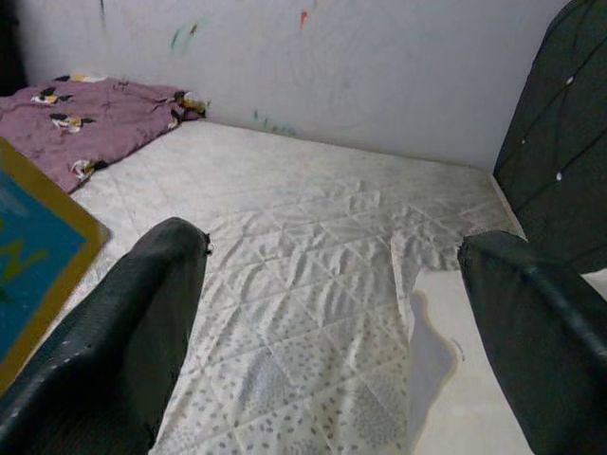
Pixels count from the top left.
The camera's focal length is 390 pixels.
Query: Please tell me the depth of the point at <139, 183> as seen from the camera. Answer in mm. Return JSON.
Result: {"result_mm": 1000}
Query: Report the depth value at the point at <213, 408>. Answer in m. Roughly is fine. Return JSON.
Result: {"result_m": 0.50}
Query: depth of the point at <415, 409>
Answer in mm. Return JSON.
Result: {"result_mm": 457}
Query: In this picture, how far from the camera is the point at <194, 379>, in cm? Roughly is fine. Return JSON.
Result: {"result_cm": 53}
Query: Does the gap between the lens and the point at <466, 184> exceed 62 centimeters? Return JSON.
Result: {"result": true}
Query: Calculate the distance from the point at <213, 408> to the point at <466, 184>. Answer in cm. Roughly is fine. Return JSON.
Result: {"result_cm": 98}
